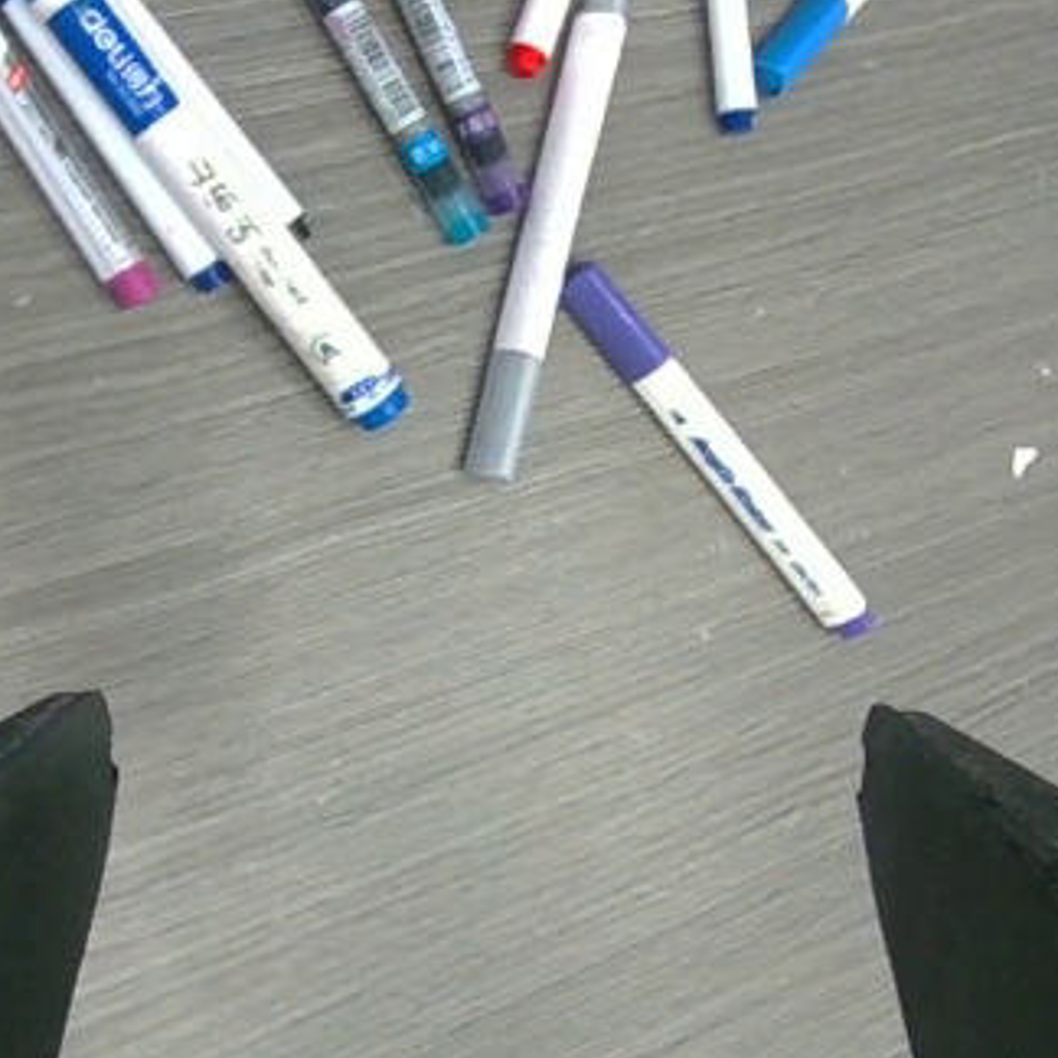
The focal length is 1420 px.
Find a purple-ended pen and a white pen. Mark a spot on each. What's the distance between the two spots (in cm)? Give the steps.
Purple-ended pen: at (615, 334), depth ≈ 34.6 cm
White pen: at (595, 24), depth ≈ 33.9 cm
Gap across the image ≈ 7.4 cm
Depth gap = 34.6 - 33.9 = 0.7 cm
Straight-line distance = √(gap across the image² + depth gap²) = √(7.4² + 0.7²) = 7.4 cm
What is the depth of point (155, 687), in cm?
31.1
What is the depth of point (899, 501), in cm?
39.0
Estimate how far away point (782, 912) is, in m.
0.377
